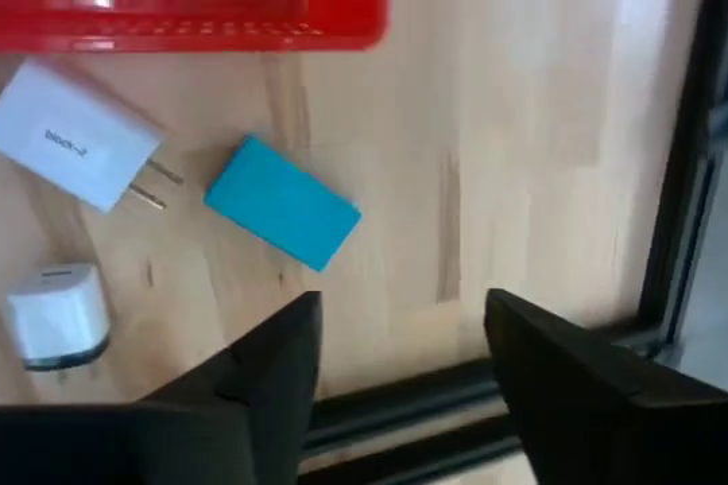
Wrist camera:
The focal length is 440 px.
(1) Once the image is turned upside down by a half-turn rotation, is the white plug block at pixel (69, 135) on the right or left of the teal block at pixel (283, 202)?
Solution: right
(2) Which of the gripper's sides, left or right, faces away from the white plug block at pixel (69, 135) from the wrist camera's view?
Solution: right
